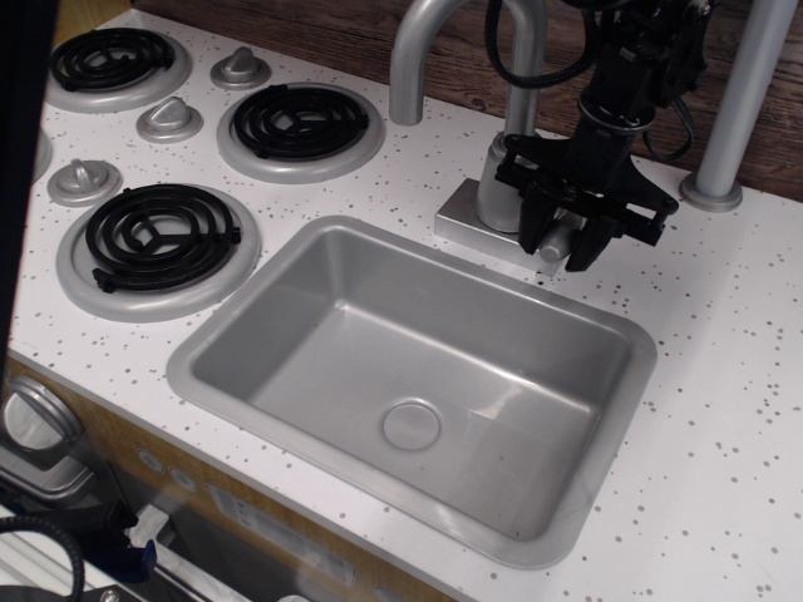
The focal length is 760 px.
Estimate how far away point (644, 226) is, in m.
0.432
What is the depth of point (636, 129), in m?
0.384
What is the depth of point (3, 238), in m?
0.143
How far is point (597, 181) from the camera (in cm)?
41.8
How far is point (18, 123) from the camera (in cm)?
13.4
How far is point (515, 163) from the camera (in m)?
0.453
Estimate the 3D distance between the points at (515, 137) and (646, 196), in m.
0.081
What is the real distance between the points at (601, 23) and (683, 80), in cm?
5.0
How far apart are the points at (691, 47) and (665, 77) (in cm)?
1.8
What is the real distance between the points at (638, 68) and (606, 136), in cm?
4.2
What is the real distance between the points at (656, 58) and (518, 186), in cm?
11.4
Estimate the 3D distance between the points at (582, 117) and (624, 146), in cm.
2.7
